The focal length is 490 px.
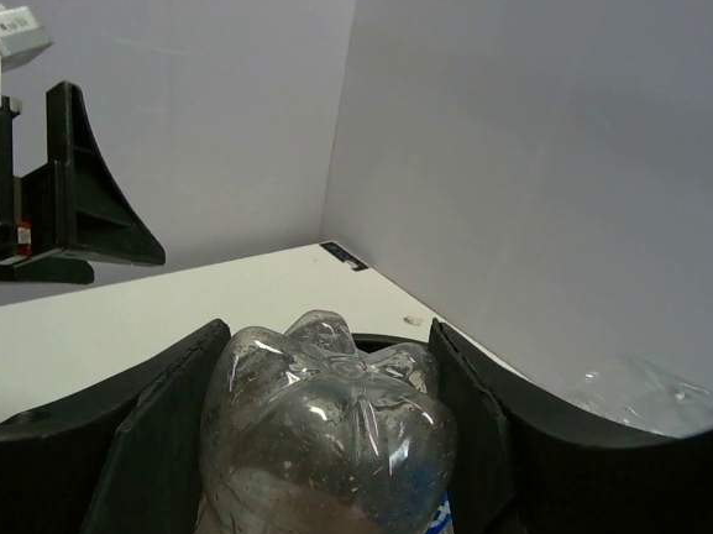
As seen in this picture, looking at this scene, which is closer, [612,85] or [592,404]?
[612,85]

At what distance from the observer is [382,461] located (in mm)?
99

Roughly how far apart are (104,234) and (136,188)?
436 millimetres

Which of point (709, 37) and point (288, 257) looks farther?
point (288, 257)

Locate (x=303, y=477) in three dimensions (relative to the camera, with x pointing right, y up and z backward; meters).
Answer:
(-0.011, -0.043, -0.096)

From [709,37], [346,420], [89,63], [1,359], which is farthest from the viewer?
[89,63]

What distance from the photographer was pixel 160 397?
0.092 m

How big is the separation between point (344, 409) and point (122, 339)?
55.8 cm

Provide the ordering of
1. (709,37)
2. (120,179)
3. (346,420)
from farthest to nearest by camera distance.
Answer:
(120,179)
(709,37)
(346,420)

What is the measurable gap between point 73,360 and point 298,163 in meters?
0.479

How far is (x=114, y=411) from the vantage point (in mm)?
78

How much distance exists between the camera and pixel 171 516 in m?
0.099

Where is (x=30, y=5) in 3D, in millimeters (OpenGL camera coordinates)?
(-355, 284, -523)

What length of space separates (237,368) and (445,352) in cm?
5.2

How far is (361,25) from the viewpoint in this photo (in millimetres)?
787

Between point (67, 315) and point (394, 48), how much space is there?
596 mm

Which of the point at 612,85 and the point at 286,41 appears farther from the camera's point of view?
the point at 286,41

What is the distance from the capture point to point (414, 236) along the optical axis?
30.61 inches

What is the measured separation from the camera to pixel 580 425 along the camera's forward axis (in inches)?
2.84

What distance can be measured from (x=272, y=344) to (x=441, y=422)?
0.046 meters

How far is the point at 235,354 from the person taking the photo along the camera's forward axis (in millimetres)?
121

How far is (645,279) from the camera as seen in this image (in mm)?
531

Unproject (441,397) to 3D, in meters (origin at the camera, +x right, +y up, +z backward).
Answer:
(0.022, -0.034, -0.126)
